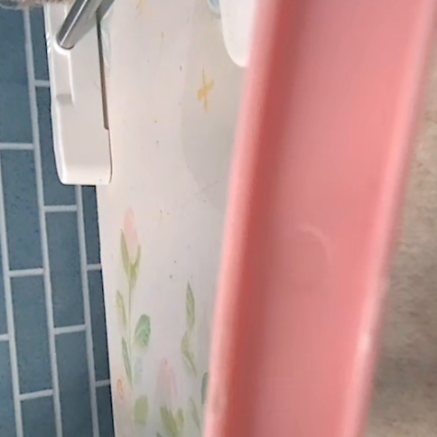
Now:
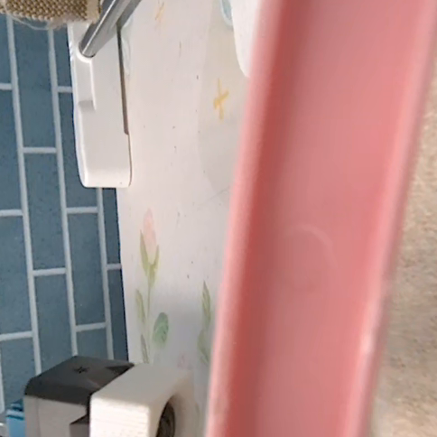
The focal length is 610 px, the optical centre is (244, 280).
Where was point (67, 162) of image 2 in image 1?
[44, 159]
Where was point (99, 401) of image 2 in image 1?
moved
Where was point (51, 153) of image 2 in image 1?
[27, 149]
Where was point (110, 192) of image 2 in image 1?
[90, 190]
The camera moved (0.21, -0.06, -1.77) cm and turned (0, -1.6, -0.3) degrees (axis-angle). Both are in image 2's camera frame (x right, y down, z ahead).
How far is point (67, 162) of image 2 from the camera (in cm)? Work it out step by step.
Same point in image 1: (44, 159)
Lens distortion: small, but non-square pixels can throw off triangulation
Depth by eye ~ 67.9 cm
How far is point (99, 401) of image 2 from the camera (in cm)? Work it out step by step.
Same point in image 1: it moved, so can't triangulate
Depth by eye ~ 16.6 cm
